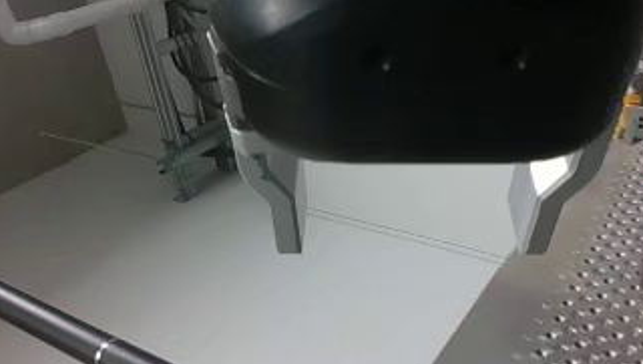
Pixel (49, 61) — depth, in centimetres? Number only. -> 242.7
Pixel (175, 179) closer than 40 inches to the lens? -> No.
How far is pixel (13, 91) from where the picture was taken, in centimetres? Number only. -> 233.4
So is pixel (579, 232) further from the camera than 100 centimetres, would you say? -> No.
